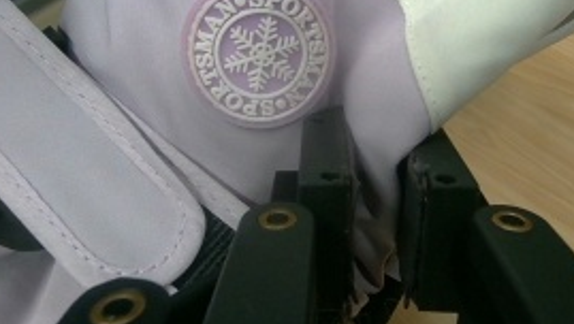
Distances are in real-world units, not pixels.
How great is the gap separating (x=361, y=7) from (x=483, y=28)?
24 millimetres

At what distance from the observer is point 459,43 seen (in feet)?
0.278

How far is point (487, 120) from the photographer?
0.302 meters

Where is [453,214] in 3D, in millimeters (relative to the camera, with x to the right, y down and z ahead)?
(28, 9, 76)

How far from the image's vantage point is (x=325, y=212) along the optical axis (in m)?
0.076

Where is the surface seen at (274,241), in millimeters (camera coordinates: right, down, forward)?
(-2, 11, 65)

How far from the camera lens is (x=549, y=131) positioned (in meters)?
0.292

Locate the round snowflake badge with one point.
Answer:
(261, 52)

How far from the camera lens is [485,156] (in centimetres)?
28.8

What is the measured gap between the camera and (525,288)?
0.179 feet

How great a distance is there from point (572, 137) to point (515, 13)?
251mm

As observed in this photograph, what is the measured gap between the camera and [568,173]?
0.904 ft

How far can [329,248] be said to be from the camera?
7.7 centimetres

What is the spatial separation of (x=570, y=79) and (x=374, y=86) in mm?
292
